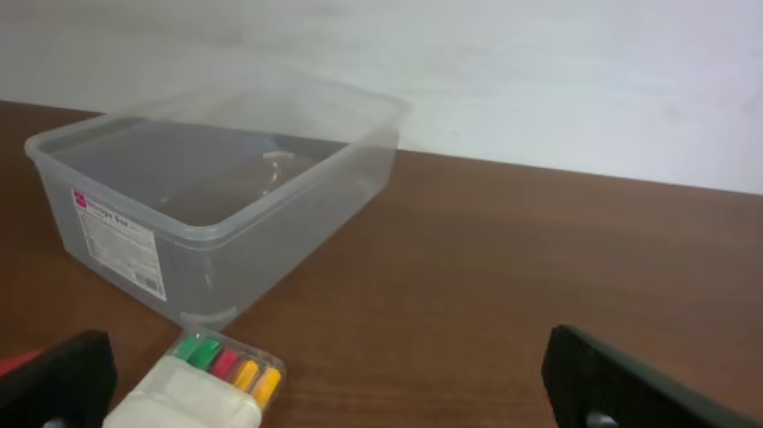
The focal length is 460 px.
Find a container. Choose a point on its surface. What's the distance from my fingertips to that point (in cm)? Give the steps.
Where the fingertips would meet: at (328, 352), depth ≈ 9.5 cm
Container: at (206, 182), depth ≈ 49.3 cm
Ahead = object depth − fingertip depth = 49.3 − 9.5 = 39.8 cm
Right of the fingertips ≈ -13.6 cm
Down from the fingertips ≈ -4.3 cm
Straight-line distance = √(ahead² + right² + down²) = √(39.8² + (-13.6)² + (-4.3)²) = 42.3 cm
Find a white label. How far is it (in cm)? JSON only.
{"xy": [118, 238], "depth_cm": 29.3}
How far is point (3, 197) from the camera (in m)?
0.428
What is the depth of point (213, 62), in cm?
59.7
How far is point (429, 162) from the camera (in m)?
0.604
